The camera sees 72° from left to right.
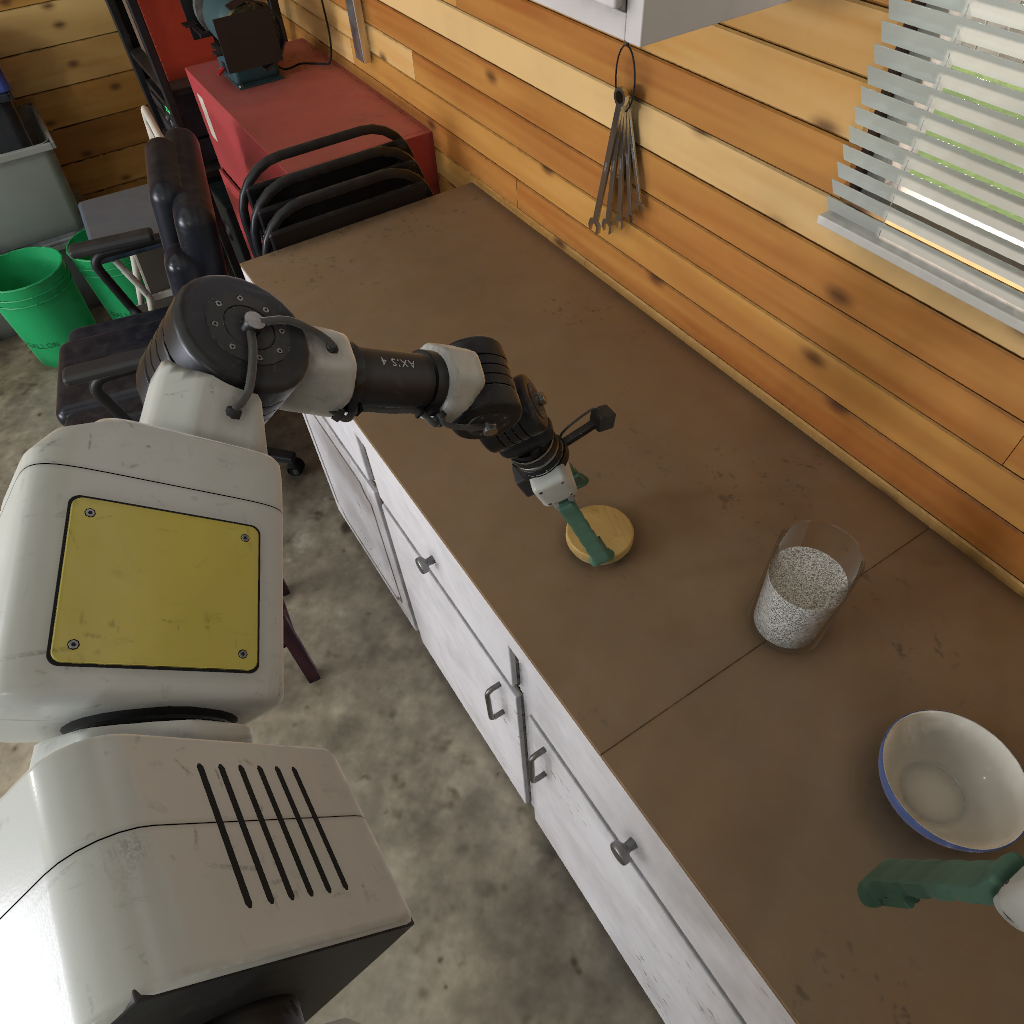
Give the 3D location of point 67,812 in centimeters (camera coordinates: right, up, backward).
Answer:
(-18.0, -12.2, -28.4)

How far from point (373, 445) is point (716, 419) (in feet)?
1.940

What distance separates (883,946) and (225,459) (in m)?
0.788

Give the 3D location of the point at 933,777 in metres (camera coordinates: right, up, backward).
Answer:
(0.489, -0.308, -0.812)

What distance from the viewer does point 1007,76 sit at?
0.689m

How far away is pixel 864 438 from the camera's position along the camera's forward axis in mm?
1076

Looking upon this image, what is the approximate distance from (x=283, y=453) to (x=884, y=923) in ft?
6.796

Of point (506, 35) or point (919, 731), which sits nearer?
point (919, 731)

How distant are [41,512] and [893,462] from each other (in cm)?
106.8

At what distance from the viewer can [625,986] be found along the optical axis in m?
1.451

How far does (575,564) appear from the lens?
103.0 centimetres

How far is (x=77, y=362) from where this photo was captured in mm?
2030

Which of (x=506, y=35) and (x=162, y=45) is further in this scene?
(x=162, y=45)

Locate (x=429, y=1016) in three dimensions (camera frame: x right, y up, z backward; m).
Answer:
(-0.169, -1.033, -1.434)

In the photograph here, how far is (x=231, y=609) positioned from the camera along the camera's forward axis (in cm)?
40.9

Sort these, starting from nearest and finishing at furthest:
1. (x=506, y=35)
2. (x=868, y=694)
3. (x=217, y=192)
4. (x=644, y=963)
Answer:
(x=868, y=694), (x=644, y=963), (x=506, y=35), (x=217, y=192)

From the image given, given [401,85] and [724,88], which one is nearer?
[724,88]

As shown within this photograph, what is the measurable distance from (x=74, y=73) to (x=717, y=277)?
3044mm

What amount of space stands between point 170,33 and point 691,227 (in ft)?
6.782

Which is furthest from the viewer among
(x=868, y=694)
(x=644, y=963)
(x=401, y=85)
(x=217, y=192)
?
(x=217, y=192)

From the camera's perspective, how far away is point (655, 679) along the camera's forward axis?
0.912 m

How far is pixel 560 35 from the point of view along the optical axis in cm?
124.7

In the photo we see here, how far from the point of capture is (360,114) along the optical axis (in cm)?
191.5
